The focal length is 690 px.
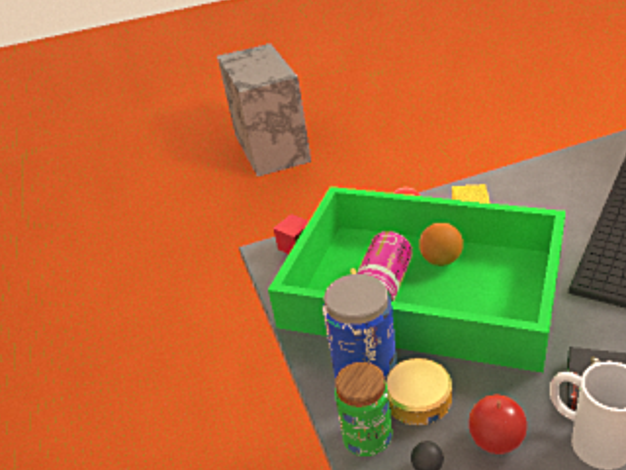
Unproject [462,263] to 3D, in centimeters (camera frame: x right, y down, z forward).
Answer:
(23.5, 4.5, 105.7)

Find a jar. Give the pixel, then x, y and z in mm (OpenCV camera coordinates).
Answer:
(362, 408), at (56, 192, 753)

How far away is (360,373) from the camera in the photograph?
0.772 metres

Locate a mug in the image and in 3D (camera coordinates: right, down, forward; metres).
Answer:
(597,423), at (0.305, 0.203, 0.710)

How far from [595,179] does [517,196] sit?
0.492 ft

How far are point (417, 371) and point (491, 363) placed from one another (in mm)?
111

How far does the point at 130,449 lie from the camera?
202.3 centimetres

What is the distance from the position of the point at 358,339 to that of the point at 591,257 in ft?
1.385

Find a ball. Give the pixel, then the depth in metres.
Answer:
(441,243), 1.015 metres

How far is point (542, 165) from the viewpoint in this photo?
1.248 meters

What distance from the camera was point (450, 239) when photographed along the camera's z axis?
1017mm

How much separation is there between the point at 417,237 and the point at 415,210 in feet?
0.173

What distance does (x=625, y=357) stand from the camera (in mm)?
834

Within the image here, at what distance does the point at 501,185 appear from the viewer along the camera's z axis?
121.6 cm

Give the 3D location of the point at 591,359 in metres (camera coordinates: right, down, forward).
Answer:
(0.353, 0.157, 0.840)

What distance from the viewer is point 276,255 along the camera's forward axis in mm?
1140

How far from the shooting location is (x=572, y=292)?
0.969 meters
